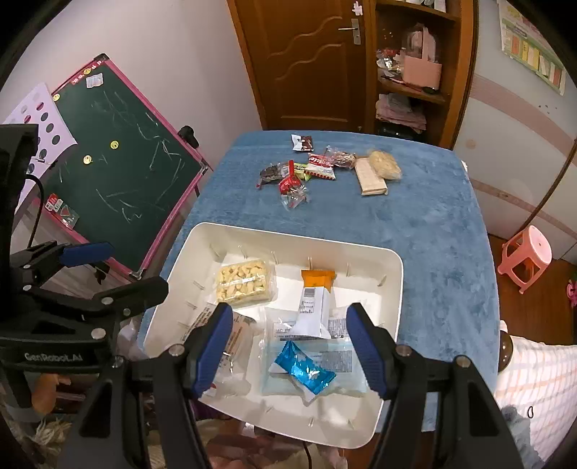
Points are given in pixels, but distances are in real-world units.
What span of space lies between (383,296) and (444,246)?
6.49 inches

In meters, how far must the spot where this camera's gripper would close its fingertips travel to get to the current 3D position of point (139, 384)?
0.094

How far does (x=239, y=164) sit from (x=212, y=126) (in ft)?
2.859

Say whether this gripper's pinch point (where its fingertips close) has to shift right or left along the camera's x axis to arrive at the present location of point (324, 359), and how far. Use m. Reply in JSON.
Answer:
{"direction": "right", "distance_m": 0.045}

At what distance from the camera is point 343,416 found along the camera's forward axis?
0.770ft

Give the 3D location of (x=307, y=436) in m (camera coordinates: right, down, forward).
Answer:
(0.020, 0.203, 0.174)

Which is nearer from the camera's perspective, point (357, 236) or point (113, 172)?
point (357, 236)

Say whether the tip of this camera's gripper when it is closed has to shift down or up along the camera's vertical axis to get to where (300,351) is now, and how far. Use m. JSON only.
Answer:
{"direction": "down", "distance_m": 0.093}

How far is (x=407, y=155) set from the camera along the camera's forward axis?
46.9 centimetres

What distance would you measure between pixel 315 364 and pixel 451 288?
0.257 m

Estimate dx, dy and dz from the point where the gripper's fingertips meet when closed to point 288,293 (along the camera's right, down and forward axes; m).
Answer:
(-0.002, 0.034, 0.217)

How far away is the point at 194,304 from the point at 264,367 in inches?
6.55

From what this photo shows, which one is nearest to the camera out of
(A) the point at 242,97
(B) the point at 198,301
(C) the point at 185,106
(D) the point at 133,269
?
(B) the point at 198,301

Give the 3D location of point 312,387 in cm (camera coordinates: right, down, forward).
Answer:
(2.8, 17.2, 23.3)

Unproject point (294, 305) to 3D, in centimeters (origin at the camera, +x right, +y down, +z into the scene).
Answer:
(0.9, 8.7, 33.3)

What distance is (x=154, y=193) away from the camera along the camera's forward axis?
0.630m

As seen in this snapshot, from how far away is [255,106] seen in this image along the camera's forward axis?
1.482 metres

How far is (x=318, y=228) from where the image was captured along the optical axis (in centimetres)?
39.9

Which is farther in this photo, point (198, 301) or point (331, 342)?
point (198, 301)

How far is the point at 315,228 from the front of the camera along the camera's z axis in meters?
0.400

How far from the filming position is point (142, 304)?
0.103 metres

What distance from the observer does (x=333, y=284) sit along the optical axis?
339mm

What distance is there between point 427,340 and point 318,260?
8.51 inches

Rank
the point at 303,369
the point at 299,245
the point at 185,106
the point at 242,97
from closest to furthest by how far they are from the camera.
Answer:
the point at 303,369
the point at 299,245
the point at 185,106
the point at 242,97

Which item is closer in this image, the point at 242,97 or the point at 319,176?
the point at 319,176

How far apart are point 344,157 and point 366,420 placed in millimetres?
483

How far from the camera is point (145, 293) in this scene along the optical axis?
0.362 ft
